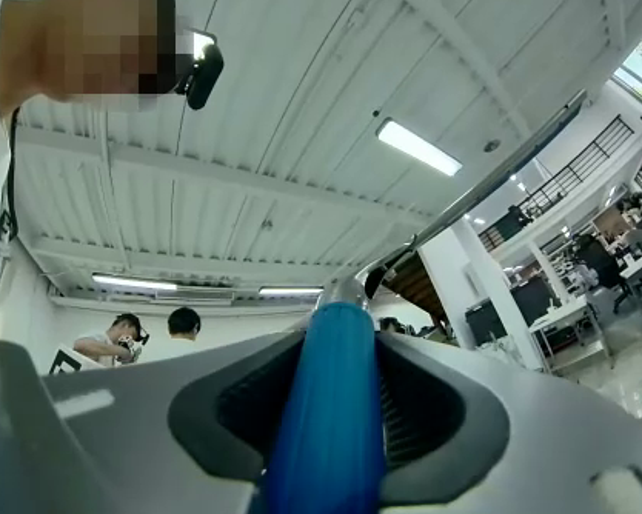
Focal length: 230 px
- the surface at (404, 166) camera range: 2.46 meters
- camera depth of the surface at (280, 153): 1.99 meters
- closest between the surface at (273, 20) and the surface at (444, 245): The surface at (273, 20)
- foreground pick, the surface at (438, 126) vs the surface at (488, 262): The surface at (438, 126)
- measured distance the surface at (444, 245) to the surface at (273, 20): 4.52 meters
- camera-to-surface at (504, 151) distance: 2.47 meters
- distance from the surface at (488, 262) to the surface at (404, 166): 1.84 meters
